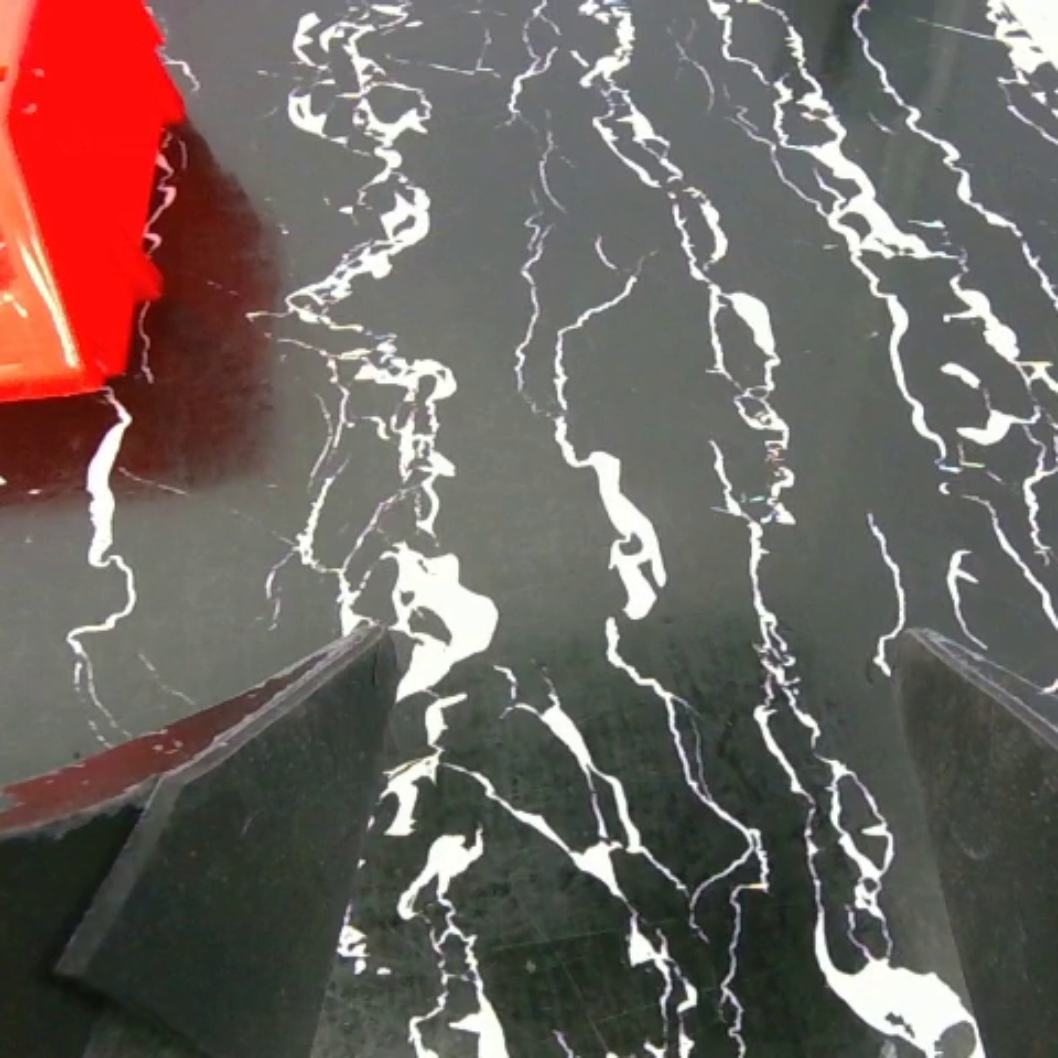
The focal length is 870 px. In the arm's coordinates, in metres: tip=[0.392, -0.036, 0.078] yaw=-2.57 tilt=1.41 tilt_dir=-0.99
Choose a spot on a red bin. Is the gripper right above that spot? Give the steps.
Red bin: pixel (58, 98)
Where the gripper would land: (656, 761)
Gap right in the image ≈ -0.159 m
Gap up in the image ≈ 0.163 m
Image right, in the arm's axes = (cos(yaw), sin(yaw)) = (cos(-2.57), sin(-2.57)) = (-0.841, -0.541)
Image up, in the arm's axes = (-sin(yaw), cos(yaw)) = (0.541, -0.841)
Move = gap right × image right + gap up × image up = -0.159 × (-0.841, -0.541) + 0.163 × (0.541, -0.841) = (0.222, -0.051) m
Goal = tip + move = (0.392, -0.036) + (0.222, -0.051) = (0.614, -0.087) m
Distance to move = √(0.222² + (-0.051)²) = 0.228 m
Lined up (within 0.02 m)? 0.228 ≥ 0.02, so no
